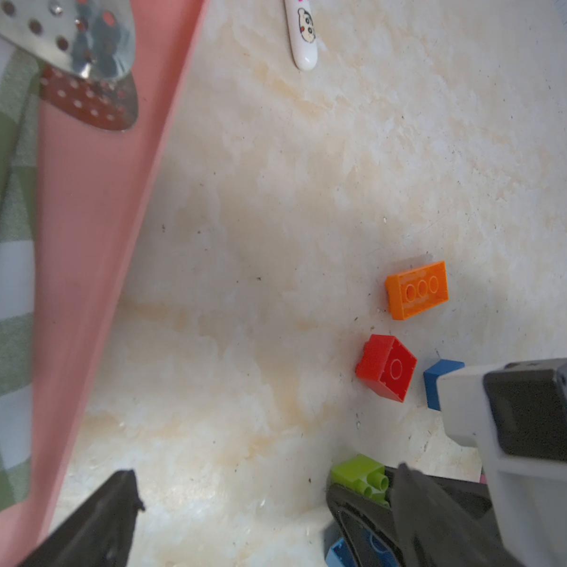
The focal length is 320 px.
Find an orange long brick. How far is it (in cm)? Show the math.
Location: (416, 288)
Opposite edges: (412, 269), (424, 310)
Apparent size = √((424 − 412)² + (310 − 269)²) = 43 px
Physical size ≈ 3.2 cm
Depth = focal length × physical size / apparent size = 320 × 3.2 / 43 = 23.8 cm
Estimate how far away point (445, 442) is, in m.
0.282
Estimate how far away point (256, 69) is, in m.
0.179
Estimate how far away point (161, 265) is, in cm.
15.2
